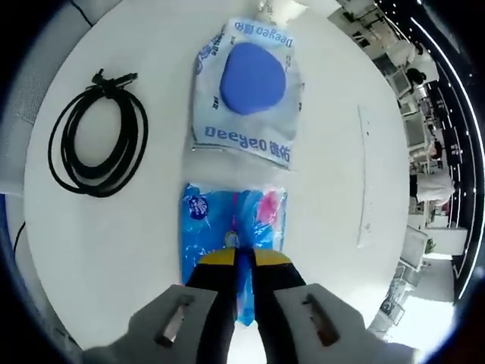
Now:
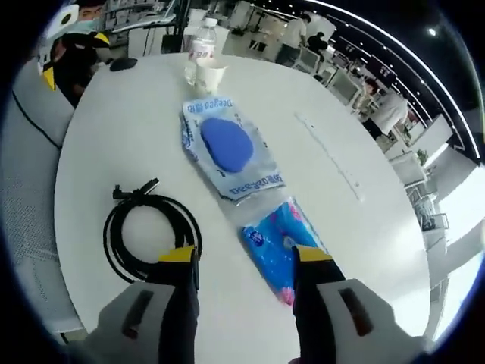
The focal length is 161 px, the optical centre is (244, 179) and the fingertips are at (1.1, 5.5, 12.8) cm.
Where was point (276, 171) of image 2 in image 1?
[288, 144]
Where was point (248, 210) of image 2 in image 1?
[212, 168]
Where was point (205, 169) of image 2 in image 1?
[199, 87]
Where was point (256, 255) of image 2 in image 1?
[183, 227]
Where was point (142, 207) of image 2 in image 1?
[109, 100]
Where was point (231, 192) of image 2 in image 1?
[204, 131]
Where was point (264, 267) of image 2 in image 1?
[185, 246]
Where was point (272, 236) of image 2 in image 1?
[216, 220]
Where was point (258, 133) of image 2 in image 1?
[300, 90]
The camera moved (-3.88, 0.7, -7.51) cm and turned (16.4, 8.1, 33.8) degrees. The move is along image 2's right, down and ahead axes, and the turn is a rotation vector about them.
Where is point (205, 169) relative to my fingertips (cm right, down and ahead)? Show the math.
Match in image 1: (199, 87)
Lens distortion: too large to triangulate
Depth by eye ≈ 21.0 cm
Right of the camera = (x - centre x) * depth / focal length = (205 - 244) * 21.0 / 161 = -5.1 cm
Down from the camera = (y - centre y) * depth / focal length = (169 - 179) * 21.0 / 161 = -1.3 cm
From the fingertips = (right, down, depth) - fingertips = (-5.1, -1.3, 21.0) - (1.1, 5.5, 12.8) = (-6.2, -6.8, 8.2) cm
Between the fingers? no
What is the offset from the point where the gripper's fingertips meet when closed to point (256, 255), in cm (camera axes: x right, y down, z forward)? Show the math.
Match in image 1: (183, 227)
Lens distortion: small
With the camera's turn undone = (183, 227) rotated by (-16.4, -8.1, -33.8) degrees = (205, 328)
Shift in y = 328 - 255 = 73 px
Pixels from centre = 328 - 179 = 149 px
Depth = (focal length * move down - pixels from centre * move ahead) / shift = (161 * 0.7 - 149 * (-7.51)) / 73 = (112.7 - (-1118.99)) / 73 = 1231.69 / 73 = 16.9 cm
Right of the camera ≈ 1.3 cm
Down from the camera ≈ 8.9 cm
From the fingertips = (right, down, depth) - fingertips = (1.3, 8.9, 16.9) - (1.1, 5.5, 12.8) = (0.2, 3.4, 4.1) cm
Between the fingers? no
